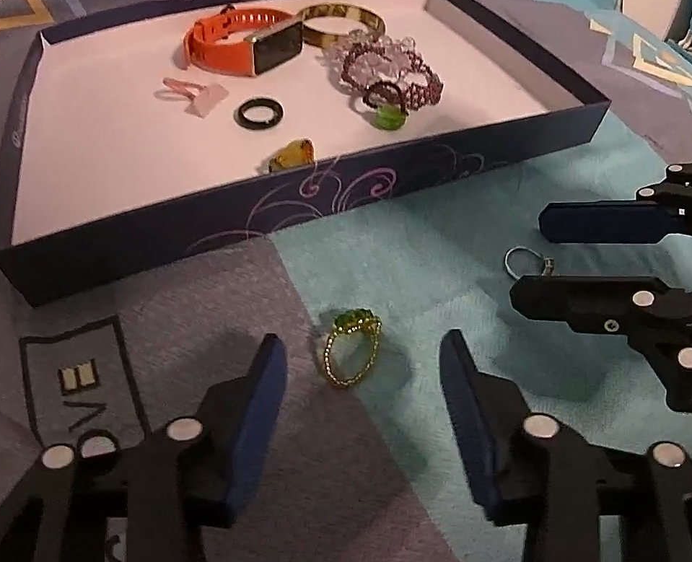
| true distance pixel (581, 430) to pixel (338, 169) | 0.126 metres |
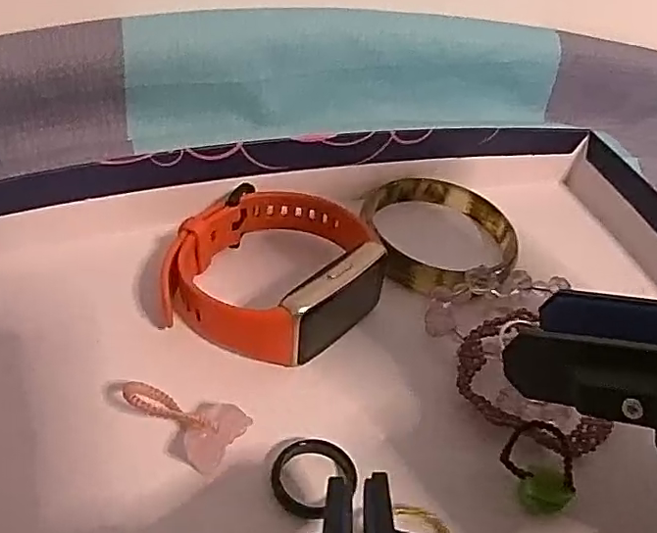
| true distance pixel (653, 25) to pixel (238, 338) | 0.386 metres |
